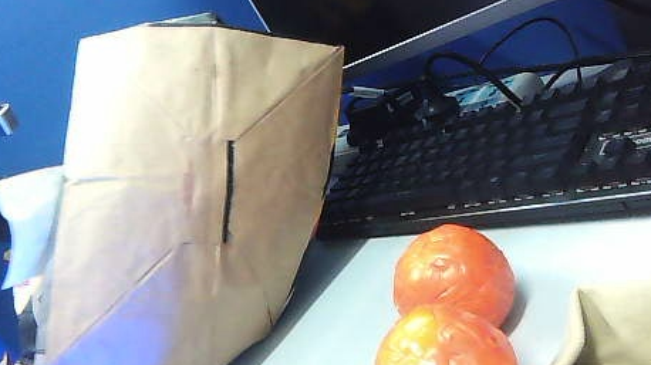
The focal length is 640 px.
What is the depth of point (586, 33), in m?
0.653
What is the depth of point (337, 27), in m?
0.619
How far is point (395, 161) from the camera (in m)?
0.644
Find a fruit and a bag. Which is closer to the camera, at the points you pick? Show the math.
Fruit: at (445, 347), depth ≈ 32.7 cm
Bag: at (181, 208), depth ≈ 45.6 cm
Comparison: 32.7 < 45.6
Closer: fruit
